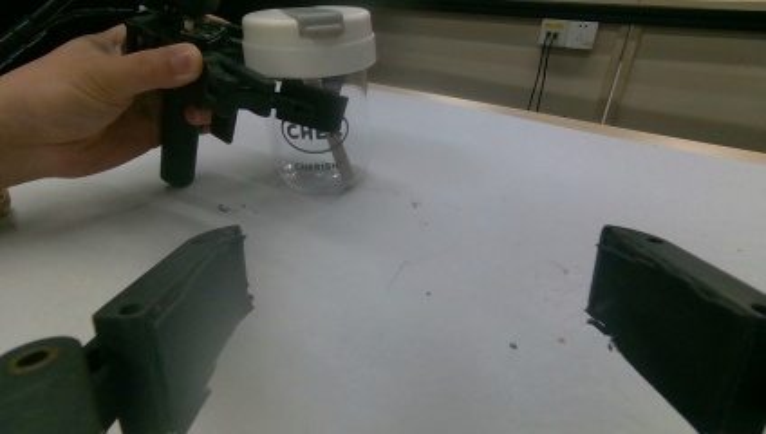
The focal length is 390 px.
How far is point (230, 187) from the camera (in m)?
0.290
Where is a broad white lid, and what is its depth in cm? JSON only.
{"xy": [304, 42], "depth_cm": 21.5}
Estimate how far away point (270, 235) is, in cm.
23.7
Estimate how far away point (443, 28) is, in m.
1.467
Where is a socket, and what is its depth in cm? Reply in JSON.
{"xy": [551, 29], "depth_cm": 128.7}
